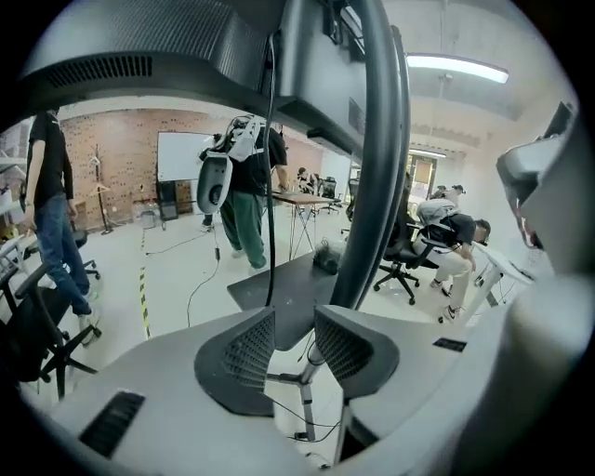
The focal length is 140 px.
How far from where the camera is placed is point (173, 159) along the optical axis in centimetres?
204.0

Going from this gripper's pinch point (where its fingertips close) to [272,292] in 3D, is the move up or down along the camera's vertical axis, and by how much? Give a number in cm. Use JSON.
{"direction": "down", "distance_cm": 10.7}

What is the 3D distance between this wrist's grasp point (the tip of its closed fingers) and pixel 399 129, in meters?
0.240

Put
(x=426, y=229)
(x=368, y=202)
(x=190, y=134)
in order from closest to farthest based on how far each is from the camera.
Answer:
(x=368, y=202) < (x=426, y=229) < (x=190, y=134)

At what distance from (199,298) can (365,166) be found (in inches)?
53.06

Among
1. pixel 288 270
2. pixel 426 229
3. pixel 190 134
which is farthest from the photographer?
pixel 190 134

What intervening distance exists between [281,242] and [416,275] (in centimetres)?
200.1

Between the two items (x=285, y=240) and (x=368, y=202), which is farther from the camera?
(x=285, y=240)

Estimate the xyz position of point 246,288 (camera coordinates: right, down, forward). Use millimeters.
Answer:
(-135, 152, 363)

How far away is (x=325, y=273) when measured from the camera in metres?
0.466

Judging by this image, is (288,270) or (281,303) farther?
(288,270)

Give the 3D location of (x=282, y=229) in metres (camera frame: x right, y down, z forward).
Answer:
(-0.255, -0.091, 2.648)

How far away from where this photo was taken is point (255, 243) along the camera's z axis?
1229 millimetres

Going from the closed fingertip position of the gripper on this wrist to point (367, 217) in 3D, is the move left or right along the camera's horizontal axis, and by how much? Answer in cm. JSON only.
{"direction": "right", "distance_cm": 9.4}

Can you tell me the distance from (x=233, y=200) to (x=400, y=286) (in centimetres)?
191.4

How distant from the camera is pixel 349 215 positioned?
7.857ft

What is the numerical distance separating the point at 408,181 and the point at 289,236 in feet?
5.956

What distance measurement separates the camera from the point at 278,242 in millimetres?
2150

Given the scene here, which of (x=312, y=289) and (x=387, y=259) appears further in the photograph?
(x=387, y=259)

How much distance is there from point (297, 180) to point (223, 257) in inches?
110.88

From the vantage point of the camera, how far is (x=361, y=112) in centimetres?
22.0

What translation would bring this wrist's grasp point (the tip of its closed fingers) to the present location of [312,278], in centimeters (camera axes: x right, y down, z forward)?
(4.8, 9.0, 32.9)

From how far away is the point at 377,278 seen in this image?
1.463m

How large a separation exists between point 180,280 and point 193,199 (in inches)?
90.09

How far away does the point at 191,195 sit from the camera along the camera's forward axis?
259.6 cm

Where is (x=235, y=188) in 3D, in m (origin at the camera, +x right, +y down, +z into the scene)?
(-0.460, -0.352, 1.005)

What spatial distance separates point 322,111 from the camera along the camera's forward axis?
0.531 ft
